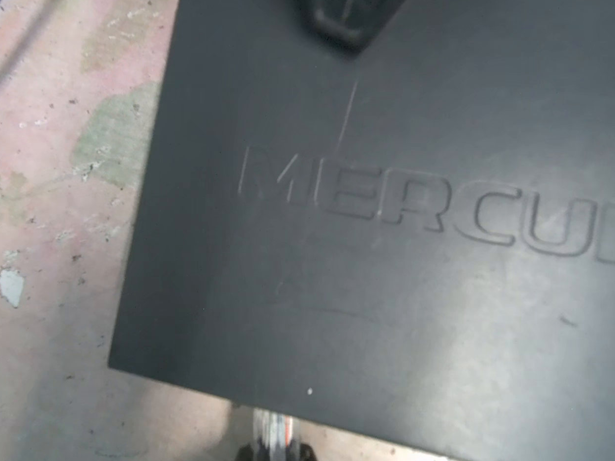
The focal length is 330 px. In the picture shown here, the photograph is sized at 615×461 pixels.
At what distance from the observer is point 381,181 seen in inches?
4.11

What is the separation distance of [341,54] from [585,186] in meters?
0.078

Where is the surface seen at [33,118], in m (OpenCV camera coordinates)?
(-0.099, -0.037, 0.113)

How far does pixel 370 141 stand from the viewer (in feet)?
0.348

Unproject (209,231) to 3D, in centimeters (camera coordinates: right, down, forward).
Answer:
(-3.2, 0.1, 10.4)

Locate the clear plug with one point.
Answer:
[272, 428]

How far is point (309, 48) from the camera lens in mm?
111

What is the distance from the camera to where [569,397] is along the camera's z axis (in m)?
0.095

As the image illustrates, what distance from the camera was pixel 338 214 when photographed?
10.3 centimetres

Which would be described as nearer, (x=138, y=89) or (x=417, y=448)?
(x=417, y=448)

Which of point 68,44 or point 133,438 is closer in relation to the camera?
point 133,438

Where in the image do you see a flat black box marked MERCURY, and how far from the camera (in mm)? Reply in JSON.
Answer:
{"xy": [452, 201], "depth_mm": 103}

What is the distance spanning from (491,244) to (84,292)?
12.9cm

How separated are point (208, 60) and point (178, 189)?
4.1 centimetres

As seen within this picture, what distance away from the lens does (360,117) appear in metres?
0.107

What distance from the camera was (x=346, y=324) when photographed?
0.099 m

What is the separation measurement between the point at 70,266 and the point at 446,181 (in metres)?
0.124

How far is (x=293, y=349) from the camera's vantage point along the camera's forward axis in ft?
0.321
